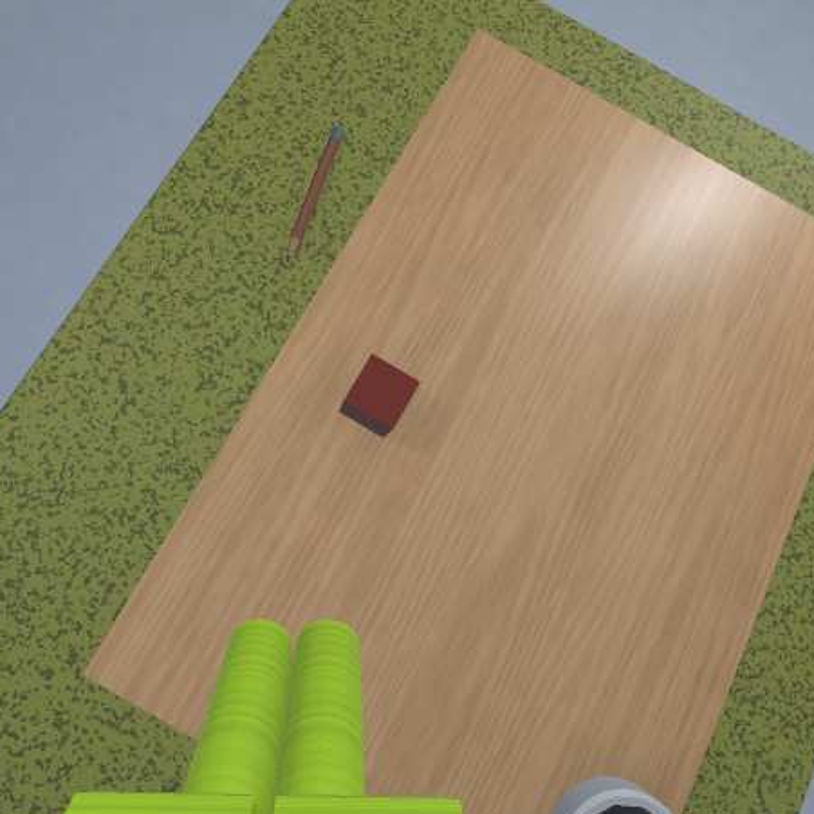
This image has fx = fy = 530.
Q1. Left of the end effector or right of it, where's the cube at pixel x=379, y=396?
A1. right

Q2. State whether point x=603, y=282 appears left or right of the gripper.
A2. right

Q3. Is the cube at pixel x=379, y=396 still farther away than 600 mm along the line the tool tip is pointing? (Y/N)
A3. N

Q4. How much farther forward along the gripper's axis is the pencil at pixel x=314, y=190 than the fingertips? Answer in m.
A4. 0.355

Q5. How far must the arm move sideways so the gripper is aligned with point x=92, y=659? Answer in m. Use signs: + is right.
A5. -0.154

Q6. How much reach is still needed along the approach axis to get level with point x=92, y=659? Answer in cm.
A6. 19.4

